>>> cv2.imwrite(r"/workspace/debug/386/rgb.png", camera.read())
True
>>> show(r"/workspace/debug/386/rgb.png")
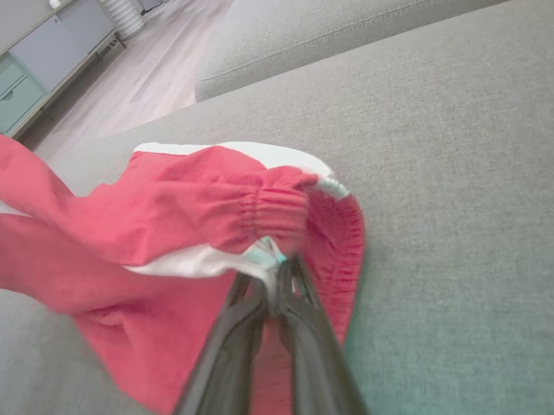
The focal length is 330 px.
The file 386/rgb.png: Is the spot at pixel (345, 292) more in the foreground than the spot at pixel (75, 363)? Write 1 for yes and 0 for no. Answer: 1
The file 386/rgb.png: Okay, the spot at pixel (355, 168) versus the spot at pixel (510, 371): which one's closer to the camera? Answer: The spot at pixel (510, 371).
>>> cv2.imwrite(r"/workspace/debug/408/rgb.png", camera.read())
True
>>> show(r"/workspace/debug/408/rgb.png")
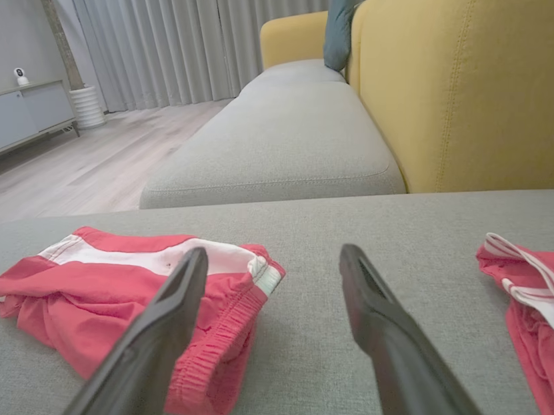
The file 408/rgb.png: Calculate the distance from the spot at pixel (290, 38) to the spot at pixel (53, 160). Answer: ~200.0 cm.
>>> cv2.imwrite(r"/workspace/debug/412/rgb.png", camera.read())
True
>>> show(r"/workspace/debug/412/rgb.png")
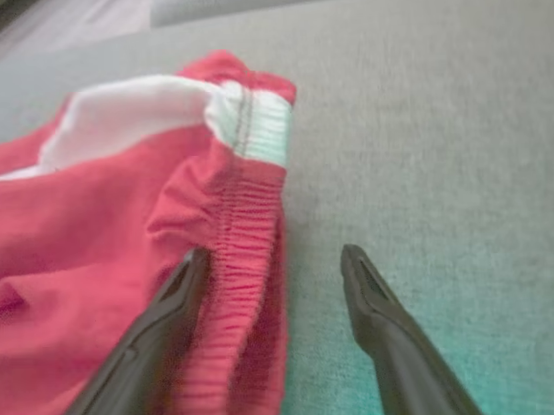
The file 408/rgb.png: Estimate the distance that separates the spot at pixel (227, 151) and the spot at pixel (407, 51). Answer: ~41.9 cm.
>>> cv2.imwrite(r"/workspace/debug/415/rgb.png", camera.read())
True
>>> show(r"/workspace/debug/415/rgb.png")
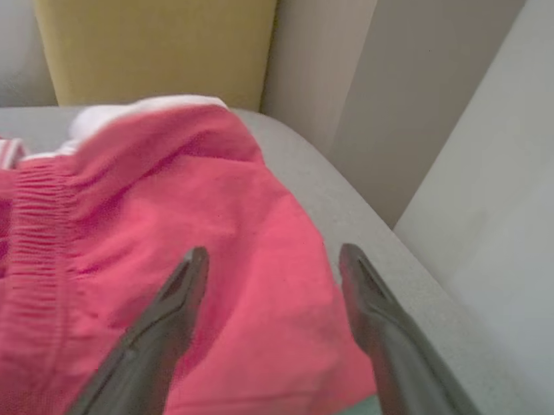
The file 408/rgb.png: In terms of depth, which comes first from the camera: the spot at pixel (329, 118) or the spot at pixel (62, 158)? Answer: The spot at pixel (329, 118).
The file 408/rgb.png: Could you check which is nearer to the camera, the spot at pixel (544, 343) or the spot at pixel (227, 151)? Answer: The spot at pixel (544, 343).
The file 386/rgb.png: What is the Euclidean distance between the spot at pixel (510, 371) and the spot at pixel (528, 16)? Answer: ~28.8 cm.
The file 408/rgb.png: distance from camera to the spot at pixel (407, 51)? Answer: ~66.5 cm.
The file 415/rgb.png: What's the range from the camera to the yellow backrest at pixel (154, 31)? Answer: ~41.5 cm.
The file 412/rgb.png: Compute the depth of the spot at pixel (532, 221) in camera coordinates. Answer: ~11.7 cm.
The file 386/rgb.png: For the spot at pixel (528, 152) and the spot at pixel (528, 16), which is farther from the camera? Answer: The spot at pixel (528, 16).
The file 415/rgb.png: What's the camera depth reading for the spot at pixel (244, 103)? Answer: ~54.0 cm.
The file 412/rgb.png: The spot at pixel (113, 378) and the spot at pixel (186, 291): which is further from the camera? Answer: The spot at pixel (186, 291).
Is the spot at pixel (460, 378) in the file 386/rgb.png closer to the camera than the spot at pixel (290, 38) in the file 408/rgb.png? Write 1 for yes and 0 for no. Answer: 1
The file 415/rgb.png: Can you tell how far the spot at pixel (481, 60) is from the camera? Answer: ~45.0 cm.
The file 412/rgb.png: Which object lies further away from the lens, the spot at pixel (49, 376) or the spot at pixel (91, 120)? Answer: The spot at pixel (91, 120).
